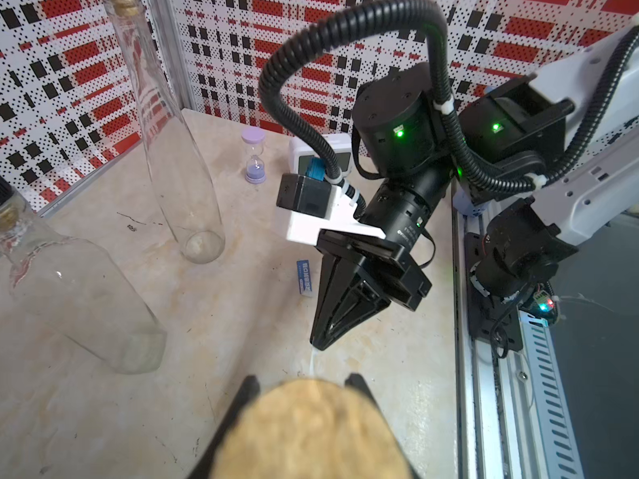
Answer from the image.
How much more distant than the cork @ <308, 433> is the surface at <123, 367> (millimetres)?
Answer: Around 249 millimeters
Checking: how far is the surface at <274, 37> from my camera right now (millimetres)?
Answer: Around 583 millimeters
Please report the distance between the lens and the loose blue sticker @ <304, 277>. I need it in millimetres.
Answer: Around 443 millimeters
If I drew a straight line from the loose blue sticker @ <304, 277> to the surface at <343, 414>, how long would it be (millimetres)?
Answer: Around 372 millimeters
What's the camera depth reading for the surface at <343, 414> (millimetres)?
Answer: Around 72 millimeters
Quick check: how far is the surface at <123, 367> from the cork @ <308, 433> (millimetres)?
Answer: Around 357 millimeters
